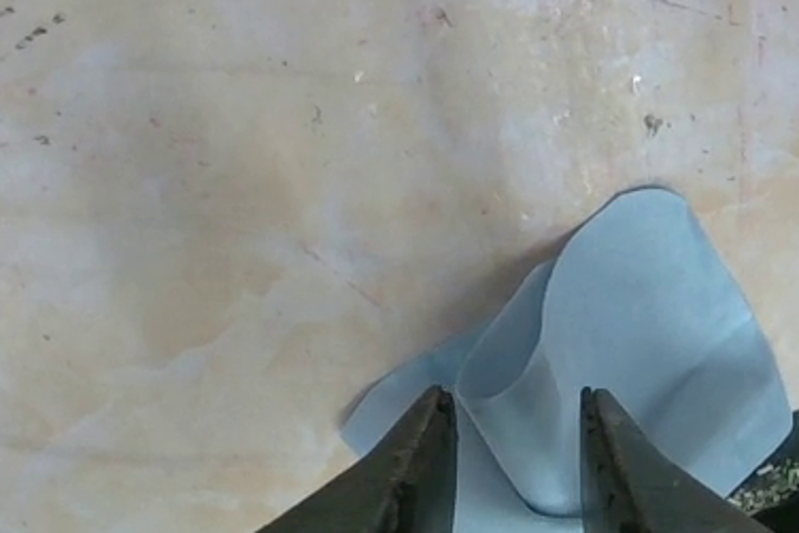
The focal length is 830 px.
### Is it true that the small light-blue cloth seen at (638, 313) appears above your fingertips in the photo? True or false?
True.

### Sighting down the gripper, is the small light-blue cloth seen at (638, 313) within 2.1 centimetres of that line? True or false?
false

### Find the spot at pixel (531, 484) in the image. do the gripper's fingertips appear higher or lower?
The gripper's fingertips are higher in the image.

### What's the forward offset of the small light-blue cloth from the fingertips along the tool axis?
3.8 centimetres ahead.

